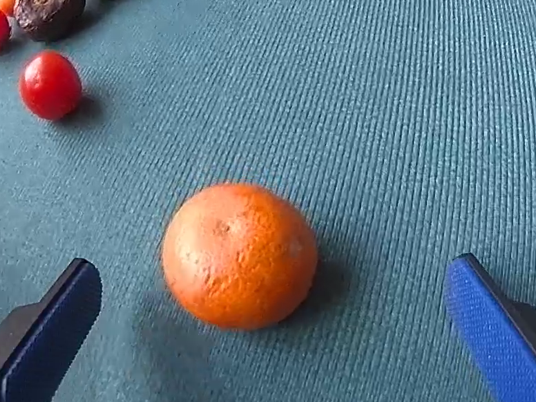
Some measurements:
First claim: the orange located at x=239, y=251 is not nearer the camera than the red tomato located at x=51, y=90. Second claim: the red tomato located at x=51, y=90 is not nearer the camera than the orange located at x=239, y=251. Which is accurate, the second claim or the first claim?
The second claim.
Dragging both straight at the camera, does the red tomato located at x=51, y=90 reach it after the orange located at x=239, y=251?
Yes.
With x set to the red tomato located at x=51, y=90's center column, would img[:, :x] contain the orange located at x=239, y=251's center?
No.
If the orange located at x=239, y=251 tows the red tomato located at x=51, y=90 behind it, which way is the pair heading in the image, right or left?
Right.
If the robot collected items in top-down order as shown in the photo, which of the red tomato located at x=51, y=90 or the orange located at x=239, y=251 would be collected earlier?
The red tomato.
